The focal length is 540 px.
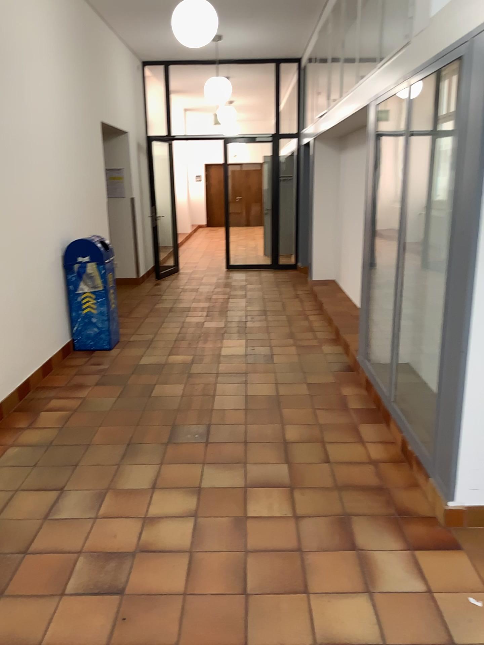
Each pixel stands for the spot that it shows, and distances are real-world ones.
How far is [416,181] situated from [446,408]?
188cm

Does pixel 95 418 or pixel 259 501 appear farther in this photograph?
pixel 95 418

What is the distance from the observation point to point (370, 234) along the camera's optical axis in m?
4.18

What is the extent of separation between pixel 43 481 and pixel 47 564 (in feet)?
2.31

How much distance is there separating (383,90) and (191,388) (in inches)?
103

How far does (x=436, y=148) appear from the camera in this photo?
11.6 feet

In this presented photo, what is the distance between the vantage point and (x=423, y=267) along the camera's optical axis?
3.79 meters

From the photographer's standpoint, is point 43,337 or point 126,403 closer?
point 126,403

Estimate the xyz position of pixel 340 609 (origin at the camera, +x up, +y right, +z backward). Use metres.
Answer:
(-1.12, 0.38, -2.04)

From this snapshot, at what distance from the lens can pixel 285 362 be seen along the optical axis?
15.5 feet

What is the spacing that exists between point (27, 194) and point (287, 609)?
347 centimetres

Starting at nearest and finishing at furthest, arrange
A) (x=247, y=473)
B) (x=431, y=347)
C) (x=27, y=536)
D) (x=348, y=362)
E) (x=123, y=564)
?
1. (x=123, y=564)
2. (x=27, y=536)
3. (x=247, y=473)
4. (x=431, y=347)
5. (x=348, y=362)

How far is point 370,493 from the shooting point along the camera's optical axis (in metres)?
2.80

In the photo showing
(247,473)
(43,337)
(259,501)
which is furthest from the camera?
(43,337)

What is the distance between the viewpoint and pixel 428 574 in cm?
222

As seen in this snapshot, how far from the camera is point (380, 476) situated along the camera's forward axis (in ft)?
9.73

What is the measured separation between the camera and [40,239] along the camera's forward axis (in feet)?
14.5

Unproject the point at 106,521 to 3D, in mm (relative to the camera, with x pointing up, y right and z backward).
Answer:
(-999, -654, -2596)

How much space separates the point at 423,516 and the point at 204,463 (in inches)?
47.9

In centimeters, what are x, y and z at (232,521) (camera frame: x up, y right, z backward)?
(-99, -4, -258)

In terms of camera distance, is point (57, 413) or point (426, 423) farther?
point (57, 413)

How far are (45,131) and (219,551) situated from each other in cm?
374

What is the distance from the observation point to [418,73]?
305 cm
